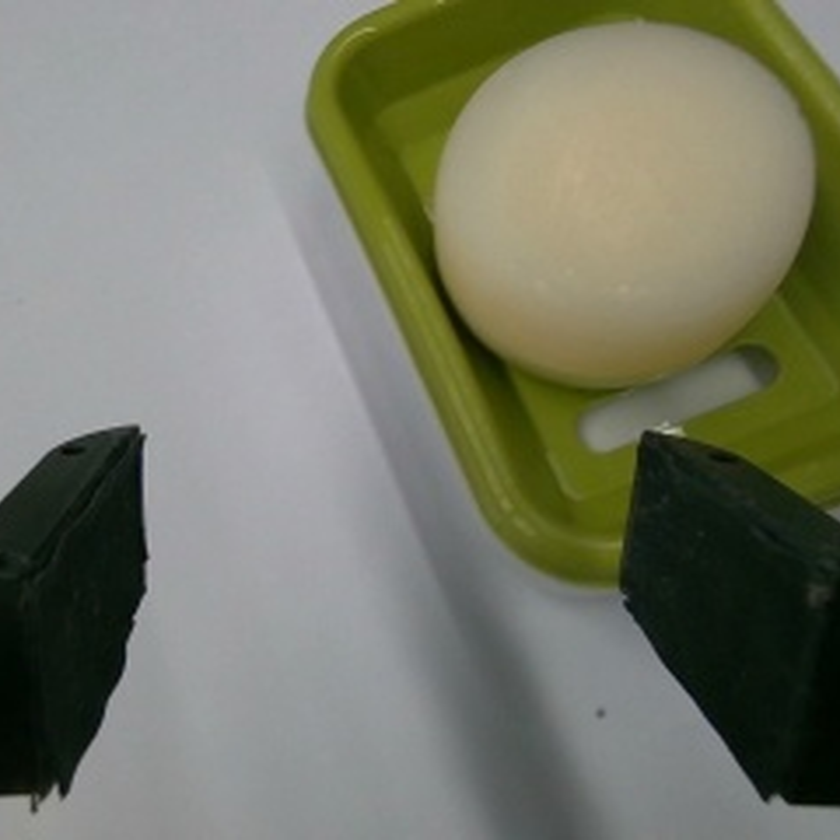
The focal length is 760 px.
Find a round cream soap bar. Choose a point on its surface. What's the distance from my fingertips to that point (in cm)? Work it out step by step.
Where the fingertips would meet: pixel (370, 463), depth: about 11.2 cm
Round cream soap bar: pixel (628, 173), depth: about 12.9 cm
Forward = object depth - fingertip depth = 12.9 - 11.2 = 1.7 cm
Right of the fingertips: about 4.5 cm
Down from the fingertips: about -4.9 cm
Straight-line distance = sqrt(forward^2 + right^2 + down^2) = sqrt(1.7^2 + 4.5^2 + (-4.9)^2) = 6.9 cm
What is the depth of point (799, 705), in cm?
6.7
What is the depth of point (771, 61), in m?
0.148
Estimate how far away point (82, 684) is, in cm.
7.5
